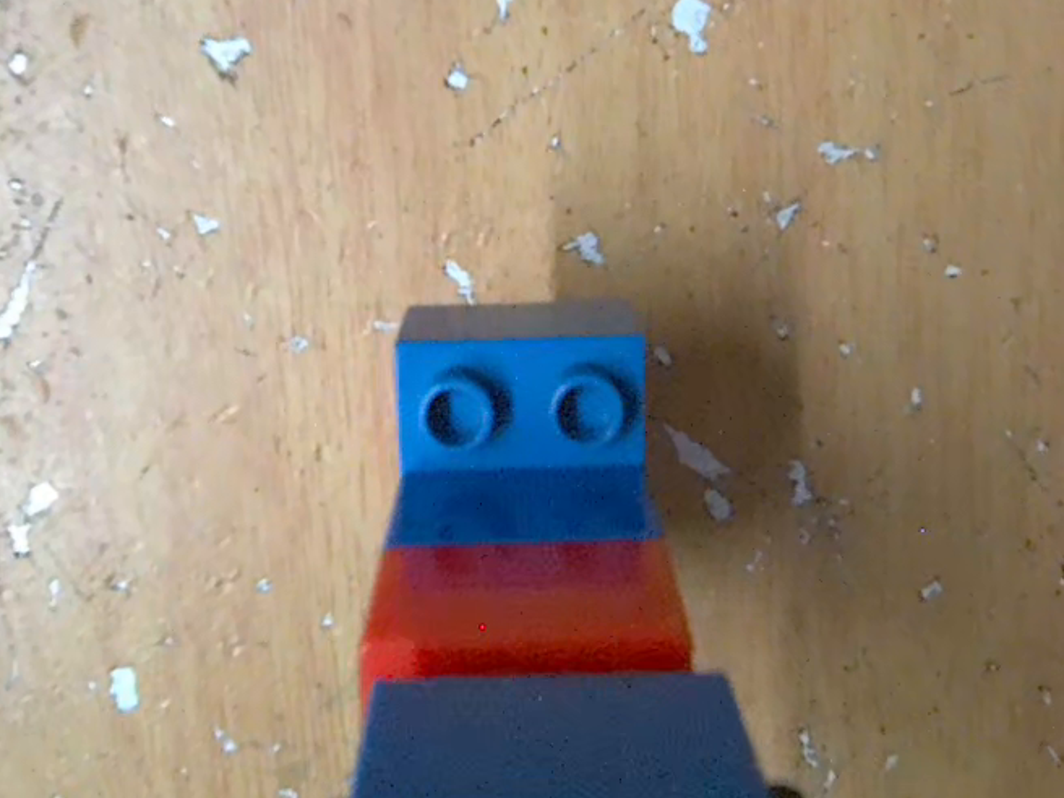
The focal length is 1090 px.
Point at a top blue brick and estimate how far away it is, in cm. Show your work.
Position in the image: (519, 385)
Opposite edges: (398, 389), (645, 384)
Span in pixels = √((645 − 398)² + (389 − 384)²) = 247 px
Physical span ≈ 3.0 cm
Distance from the camera = focal length × physical span ÷ span in pixels = 1090 × 3.0 ÷ 247 = 13.2 cm
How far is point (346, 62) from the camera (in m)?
0.184
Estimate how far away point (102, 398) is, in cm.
19.4
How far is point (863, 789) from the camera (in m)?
0.212
